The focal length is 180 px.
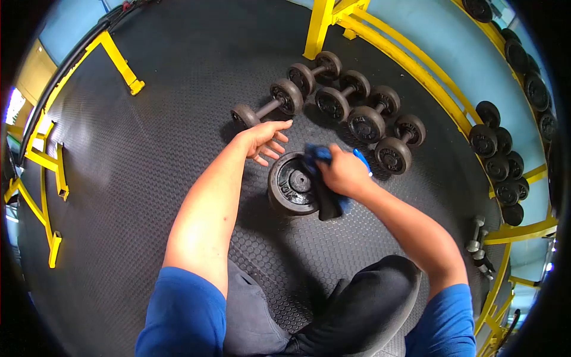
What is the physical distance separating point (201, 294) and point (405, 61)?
0.963m

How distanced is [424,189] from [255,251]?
2.458 ft

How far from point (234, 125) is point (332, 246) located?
0.561 m

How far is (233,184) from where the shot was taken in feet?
0.855

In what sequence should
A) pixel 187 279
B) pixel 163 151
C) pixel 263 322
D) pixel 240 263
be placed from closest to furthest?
1. pixel 187 279
2. pixel 263 322
3. pixel 240 263
4. pixel 163 151

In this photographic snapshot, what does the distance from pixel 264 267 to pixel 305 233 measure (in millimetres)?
174

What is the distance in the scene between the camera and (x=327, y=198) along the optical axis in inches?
14.97

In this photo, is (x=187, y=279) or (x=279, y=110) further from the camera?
(x=279, y=110)

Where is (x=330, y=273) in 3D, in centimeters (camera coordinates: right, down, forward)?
(15.6, 33.5, 53.9)

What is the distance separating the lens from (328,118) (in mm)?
701

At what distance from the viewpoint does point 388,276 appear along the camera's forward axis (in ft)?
0.781

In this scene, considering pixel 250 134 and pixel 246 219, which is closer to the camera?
pixel 250 134

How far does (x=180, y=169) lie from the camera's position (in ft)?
1.959

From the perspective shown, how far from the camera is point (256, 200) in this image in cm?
59.1

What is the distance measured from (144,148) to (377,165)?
955 mm

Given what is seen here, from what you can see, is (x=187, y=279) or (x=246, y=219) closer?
(x=187, y=279)

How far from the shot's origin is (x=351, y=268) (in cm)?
54.9

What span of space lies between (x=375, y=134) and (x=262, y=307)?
61.8cm

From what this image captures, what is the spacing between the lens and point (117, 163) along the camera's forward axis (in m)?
0.573

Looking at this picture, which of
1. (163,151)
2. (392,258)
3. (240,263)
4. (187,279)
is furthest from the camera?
(163,151)

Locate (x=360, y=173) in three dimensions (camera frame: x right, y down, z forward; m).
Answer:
(0.135, 0.001, 0.306)

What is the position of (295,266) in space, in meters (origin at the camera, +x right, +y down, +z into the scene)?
(0.035, 0.299, 0.536)

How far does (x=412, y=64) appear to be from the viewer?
54.6 cm
